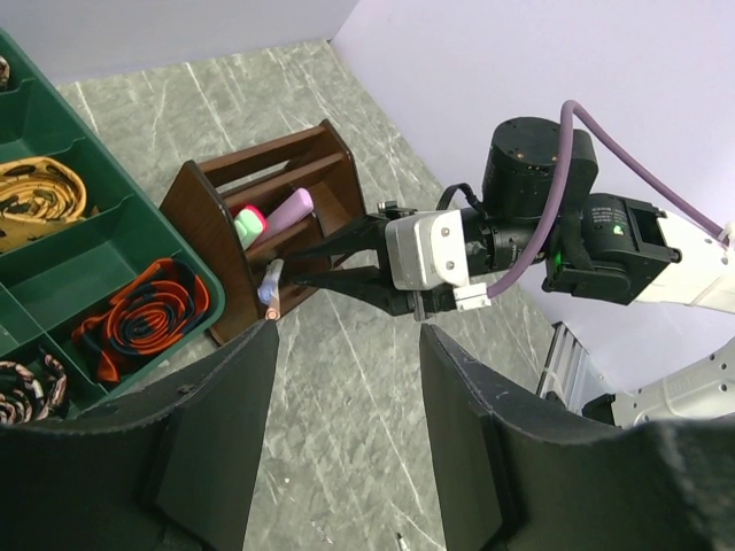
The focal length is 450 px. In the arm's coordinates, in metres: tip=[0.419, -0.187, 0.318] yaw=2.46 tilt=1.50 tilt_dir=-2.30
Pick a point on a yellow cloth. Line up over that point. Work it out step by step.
Yellow cloth: at (41, 194)
Where the gripper would land: (138, 475)
Gap right in the picture ~ -0.139 m
Gap up in the picture ~ 0.184 m
Picture right, in the arm's axes = (cos(yaw), sin(yaw)) = (cos(2.46), sin(2.46)) = (-0.777, 0.630)
Picture up, in the arm's axes = (-sin(yaw), cos(yaw)) = (-0.630, -0.777)
Move = gap right * picture right + gap up * picture up = -0.139 * (-0.777, 0.630) + 0.184 * (-0.630, -0.777) = (-0.008, -0.231) m
Goal = tip + move = (0.419, -0.187) + (-0.008, -0.231) = (0.411, -0.418) m
Length of the move = sqrt((-0.008)**2 + (-0.231)**2) = 0.231 m
Lined up before the move (within 0.02 m)? 0.231 >= 0.02, so no
